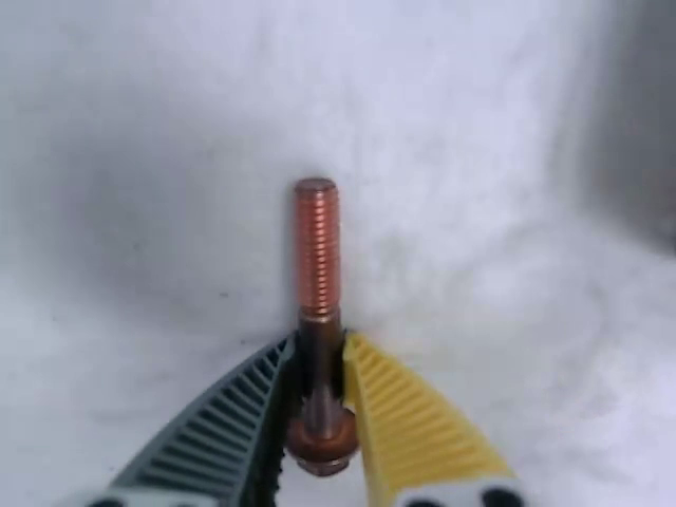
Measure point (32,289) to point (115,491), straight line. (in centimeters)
About 6.5 cm apart.
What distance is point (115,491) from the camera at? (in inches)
Around 3.0 in.
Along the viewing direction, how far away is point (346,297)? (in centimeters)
The camera is 11.4 cm from point (346,297).
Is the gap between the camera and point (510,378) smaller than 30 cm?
yes
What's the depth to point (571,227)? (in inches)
Close to 4.0 in.
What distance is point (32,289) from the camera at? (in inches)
Estimated at 4.6 in.
